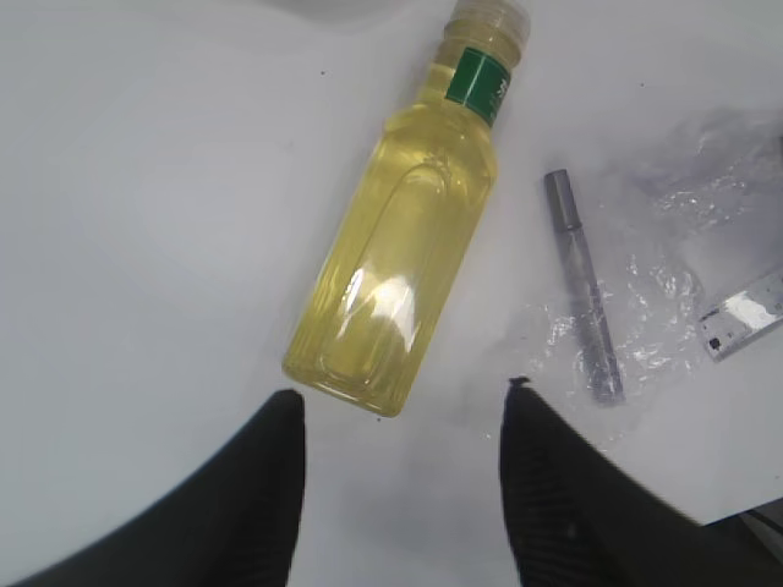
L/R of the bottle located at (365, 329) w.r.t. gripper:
left
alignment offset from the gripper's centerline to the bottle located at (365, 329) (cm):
left by 1.5; down by 4.6
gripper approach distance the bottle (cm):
14.0
